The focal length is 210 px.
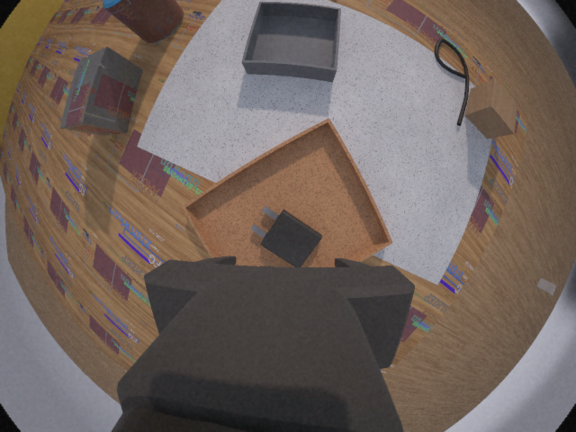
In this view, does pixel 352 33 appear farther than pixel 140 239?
No

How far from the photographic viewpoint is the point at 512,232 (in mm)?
1074

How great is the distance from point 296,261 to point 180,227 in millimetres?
141

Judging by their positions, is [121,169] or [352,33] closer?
[352,33]

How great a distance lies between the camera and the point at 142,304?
0.831 feet

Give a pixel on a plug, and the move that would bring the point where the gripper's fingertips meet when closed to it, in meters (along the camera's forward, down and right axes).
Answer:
(288, 238), offset (0.037, -0.015, 0.003)

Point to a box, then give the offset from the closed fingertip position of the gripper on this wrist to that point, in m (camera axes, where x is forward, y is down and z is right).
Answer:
[102, 94], offset (-0.021, -0.177, -0.212)

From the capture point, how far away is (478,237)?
0.708 feet

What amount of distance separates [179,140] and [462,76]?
1.259 ft

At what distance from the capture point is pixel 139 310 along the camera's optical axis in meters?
0.256

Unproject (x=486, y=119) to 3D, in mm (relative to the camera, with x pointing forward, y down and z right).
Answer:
(165, -121, 249)

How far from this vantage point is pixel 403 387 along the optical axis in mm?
1323

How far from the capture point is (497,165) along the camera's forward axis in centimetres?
19.9

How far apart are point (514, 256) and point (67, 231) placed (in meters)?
2.589

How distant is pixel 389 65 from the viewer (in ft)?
0.628

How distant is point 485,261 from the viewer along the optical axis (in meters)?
1.121

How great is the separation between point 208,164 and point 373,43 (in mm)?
250

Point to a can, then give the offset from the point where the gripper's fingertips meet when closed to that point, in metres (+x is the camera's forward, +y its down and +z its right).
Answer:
[153,23], offset (-0.017, -0.284, -0.170)

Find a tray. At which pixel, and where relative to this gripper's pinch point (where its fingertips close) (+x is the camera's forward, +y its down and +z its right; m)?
(296, 188), offset (0.044, -0.065, 0.011)

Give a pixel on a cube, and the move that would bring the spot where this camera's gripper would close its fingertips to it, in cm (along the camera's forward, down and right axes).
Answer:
(491, 109), offset (-2.8, -16.1, 23.9)

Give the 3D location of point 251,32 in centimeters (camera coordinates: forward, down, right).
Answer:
(16.9, -19.8, -3.9)
